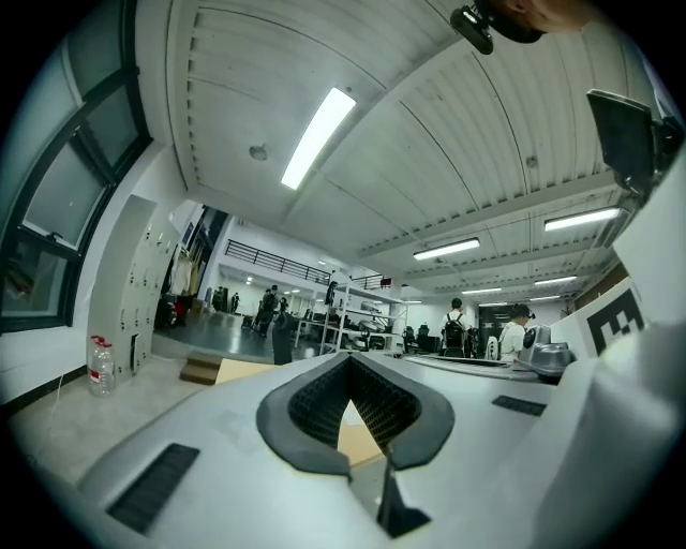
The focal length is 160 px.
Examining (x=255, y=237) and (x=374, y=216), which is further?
(x=255, y=237)

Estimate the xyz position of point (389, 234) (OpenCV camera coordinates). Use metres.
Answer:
(0.799, -0.742, 2.876)

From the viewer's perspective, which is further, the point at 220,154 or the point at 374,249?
the point at 374,249

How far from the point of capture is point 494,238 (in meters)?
2.23

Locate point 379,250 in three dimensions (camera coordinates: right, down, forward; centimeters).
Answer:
(69.6, -50.0, 327.1)

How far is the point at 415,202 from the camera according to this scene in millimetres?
1990

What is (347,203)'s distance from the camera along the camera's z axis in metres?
2.27

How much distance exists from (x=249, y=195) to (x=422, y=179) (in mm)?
2561

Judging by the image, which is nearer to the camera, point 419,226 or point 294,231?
point 419,226

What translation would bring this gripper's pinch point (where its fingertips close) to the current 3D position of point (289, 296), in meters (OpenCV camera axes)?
(-1.928, 0.694, 5.262)

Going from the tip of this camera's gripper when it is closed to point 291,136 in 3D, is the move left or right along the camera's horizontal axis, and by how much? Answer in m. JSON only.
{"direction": "left", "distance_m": 0.568}

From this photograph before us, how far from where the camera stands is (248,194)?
2.26m

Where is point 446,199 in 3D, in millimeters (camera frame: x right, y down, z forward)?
(1301, -972, 1806)

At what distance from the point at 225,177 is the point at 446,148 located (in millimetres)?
2846

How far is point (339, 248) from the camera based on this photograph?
3.48 metres

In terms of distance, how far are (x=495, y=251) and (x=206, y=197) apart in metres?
5.45

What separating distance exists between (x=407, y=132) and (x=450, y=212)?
1.34 metres

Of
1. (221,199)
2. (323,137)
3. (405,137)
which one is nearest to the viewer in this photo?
(323,137)

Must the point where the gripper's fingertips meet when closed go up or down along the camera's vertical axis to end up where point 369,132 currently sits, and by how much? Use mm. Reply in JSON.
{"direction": "up", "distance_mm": 1374}

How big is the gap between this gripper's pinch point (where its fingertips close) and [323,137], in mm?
1460

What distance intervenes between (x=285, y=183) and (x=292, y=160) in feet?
1.14

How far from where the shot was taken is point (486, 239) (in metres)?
2.33

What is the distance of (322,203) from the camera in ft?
7.67

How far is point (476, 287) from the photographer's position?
427.2cm

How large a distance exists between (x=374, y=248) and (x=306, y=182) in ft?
6.45

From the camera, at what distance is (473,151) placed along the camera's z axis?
3.607ft

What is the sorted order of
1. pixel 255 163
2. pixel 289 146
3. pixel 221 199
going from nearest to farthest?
pixel 289 146
pixel 255 163
pixel 221 199
